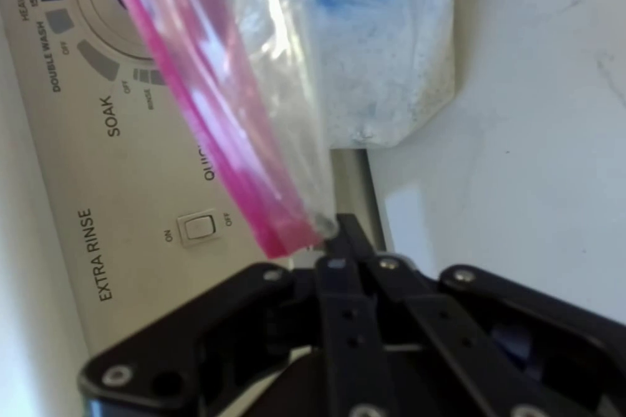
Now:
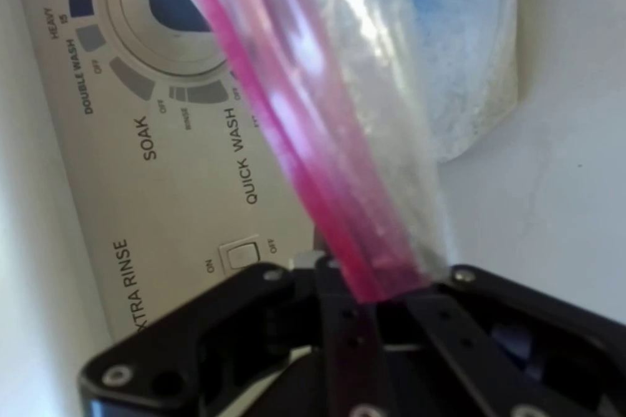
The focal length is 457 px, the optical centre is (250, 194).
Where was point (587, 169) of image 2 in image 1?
[514, 156]
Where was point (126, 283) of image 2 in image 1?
[90, 248]
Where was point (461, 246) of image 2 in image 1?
[405, 225]
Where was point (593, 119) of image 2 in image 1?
[519, 110]
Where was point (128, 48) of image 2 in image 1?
[95, 31]
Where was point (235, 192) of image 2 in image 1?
[193, 169]
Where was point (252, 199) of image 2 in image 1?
[210, 176]
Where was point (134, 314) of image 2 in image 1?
[96, 277]
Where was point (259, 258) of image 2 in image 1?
[214, 230]
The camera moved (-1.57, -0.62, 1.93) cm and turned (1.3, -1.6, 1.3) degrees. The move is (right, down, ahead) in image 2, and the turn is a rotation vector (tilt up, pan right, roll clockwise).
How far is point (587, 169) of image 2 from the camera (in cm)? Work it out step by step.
In image 1: (514, 156)
Lens distortion: small
Corrected for the turn = (514, 156) rotated by (-1.3, 1.6, -1.3) degrees = (530, 160)
Disparity in x = 530 - 587 = -57 px
Pixels from centre = 530 - 250 = 280 px
Depth = (focal length * move right - pixels from centre * move ahead) / disparity = (457 * (-1.57) - 280 * 1.93) / (-57) = (-717.49 - 540.4) / (-57) = -1257.89 / (-57) = 22.1 cm
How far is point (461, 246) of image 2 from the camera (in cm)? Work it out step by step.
In image 1: (405, 225)
Lens distortion: small
Corrected for the turn = (405, 225) rotated by (-1.3, 1.6, -1.3) degrees = (420, 232)
Disparity in x = 420 - 461 = -41 px
Pixels from centre = 420 - 250 = 170 px
Depth = (focal length * move right - pixels from centre * move ahead) / disparity = (457 * (-1.57) - 170 * 1.93) / (-41) = (-717.49 - 328.1) / (-41) = -1045.59 / (-41) = 25.5 cm
